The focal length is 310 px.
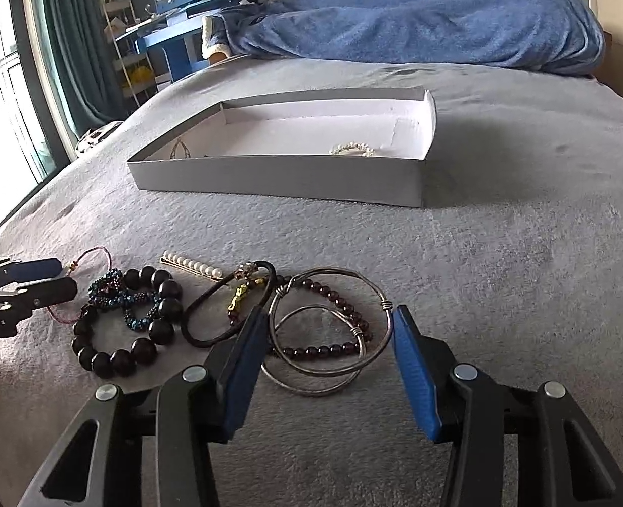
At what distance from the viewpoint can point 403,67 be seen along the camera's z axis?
2.035 ft

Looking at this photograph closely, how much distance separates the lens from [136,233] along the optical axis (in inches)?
9.43

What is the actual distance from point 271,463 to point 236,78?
870 millimetres

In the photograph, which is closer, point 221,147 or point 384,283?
point 384,283

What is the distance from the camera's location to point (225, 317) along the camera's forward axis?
0.16 metres

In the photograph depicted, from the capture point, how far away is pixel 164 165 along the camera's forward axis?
25.3cm

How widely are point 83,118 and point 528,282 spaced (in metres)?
2.22

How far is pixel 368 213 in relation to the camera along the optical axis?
209 mm

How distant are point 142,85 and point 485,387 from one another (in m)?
2.45

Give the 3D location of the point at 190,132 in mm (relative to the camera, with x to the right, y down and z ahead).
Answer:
(-160, -155, 361)

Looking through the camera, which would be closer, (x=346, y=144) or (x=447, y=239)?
(x=447, y=239)

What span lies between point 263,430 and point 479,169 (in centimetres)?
25.2

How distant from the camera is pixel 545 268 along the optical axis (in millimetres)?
145

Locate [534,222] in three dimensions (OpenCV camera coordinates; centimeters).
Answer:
(15.4, -2.0, 17.3)

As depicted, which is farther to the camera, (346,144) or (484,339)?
(346,144)

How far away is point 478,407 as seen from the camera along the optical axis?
0.197ft

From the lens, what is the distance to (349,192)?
0.707 feet

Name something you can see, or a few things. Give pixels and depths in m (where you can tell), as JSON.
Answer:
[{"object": "pearl bracelet", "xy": [353, 150]}, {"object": "grey bed", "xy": [557, 271], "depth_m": 0.140}, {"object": "dark garnet bead strand", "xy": [332, 350]}]
